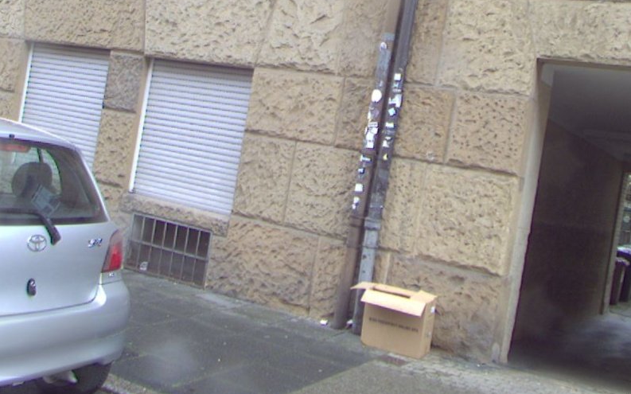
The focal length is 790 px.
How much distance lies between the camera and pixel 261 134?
7425 mm

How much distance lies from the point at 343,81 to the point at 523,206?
1.87 metres

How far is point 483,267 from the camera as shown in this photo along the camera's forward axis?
6335 millimetres

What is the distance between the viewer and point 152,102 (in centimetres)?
822

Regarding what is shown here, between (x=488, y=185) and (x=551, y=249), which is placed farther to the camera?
(x=551, y=249)

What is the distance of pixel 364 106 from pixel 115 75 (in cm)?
300

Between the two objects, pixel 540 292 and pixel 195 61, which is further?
pixel 540 292

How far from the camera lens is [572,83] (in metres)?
7.31

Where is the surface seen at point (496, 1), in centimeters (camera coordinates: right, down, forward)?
(146, -153, 633)

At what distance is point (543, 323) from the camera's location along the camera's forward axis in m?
10.5

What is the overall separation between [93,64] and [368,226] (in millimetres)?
3938

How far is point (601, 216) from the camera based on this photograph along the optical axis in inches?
519

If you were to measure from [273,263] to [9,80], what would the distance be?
417 centimetres

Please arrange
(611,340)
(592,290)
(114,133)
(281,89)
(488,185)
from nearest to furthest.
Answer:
(488,185), (281,89), (114,133), (611,340), (592,290)

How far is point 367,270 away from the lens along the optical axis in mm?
6692

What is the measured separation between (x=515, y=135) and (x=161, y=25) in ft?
12.6

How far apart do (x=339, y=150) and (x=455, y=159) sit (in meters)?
1.08

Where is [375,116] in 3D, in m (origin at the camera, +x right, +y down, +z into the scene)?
(0.51, -0.65, 6.60)

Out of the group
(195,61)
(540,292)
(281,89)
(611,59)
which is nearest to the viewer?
(611,59)

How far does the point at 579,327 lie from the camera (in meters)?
12.2

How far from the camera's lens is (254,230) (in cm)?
740

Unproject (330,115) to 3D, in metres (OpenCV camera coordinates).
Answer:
(0.13, -0.71, 7.05)
